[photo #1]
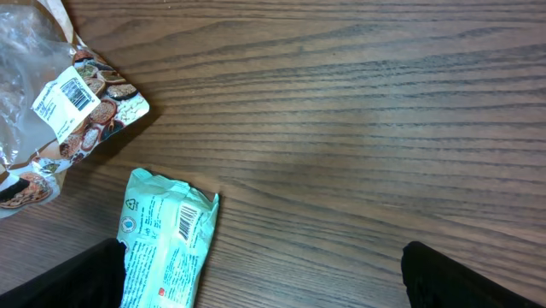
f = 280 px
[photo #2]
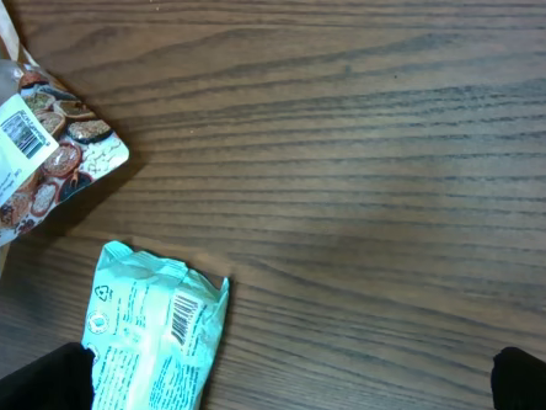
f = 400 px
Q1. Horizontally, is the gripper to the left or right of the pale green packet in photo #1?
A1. right

